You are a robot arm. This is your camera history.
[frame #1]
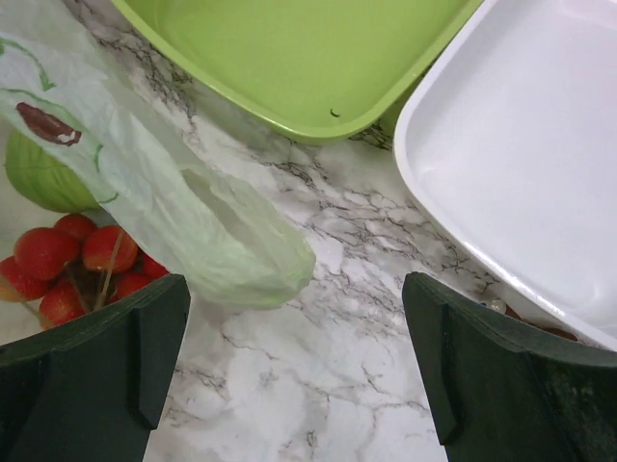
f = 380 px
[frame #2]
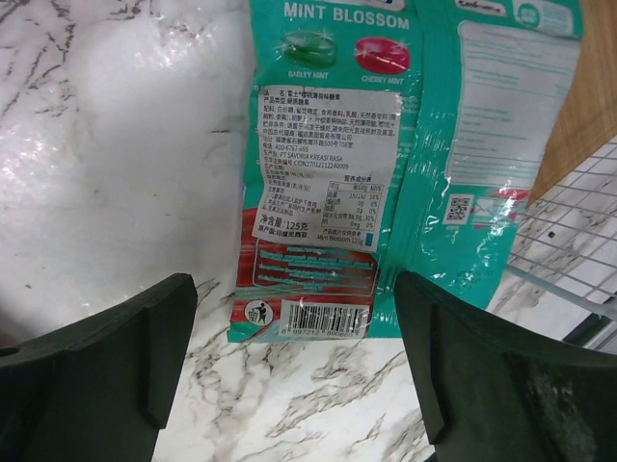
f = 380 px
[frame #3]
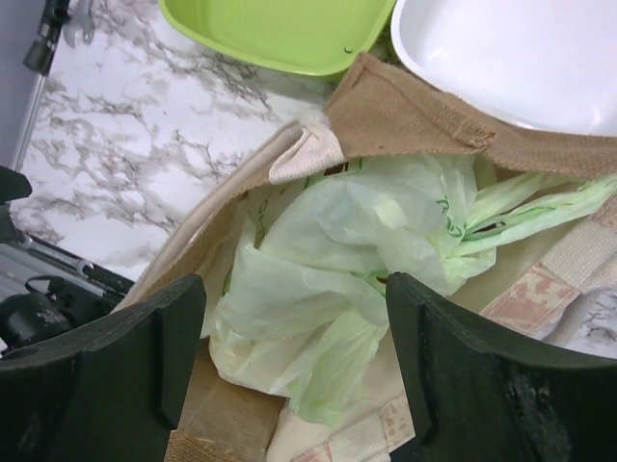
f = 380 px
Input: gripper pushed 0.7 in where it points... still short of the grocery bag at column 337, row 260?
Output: yes
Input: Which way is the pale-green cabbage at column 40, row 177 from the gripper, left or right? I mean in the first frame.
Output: left
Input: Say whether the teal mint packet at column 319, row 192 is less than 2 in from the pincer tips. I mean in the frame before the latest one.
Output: yes
